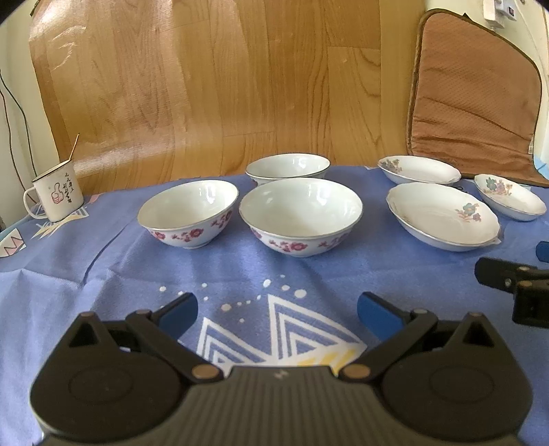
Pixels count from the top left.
the blue cloth at pixel <269, 307> → the brown chair cushion at pixel <475, 100> length - 48 cm
estimated width of the plain white bowl at pixel <302, 217> - 8 cm
the plain white bowl at pixel <302, 217> camera distance - 21 cm
